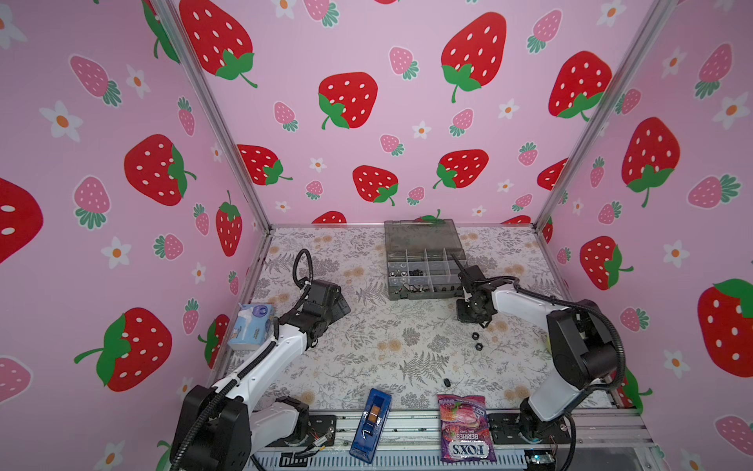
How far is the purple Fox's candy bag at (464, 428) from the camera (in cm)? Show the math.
Actual size ≈ 12.6 cm
Endpoints: (439, 429), (488, 427)
Size in pixels = √((488 − 439)² + (429 − 427)²) = 49 px
Focal length ≈ 290 px
Depth = focal length × actual size / size in pixels = 290 × 12.6 / 49 = 74.6 cm
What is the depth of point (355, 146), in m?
0.990
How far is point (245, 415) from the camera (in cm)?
40.8
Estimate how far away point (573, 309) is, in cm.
52.3
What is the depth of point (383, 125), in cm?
94.3
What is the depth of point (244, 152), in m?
1.002
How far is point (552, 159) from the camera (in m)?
1.043
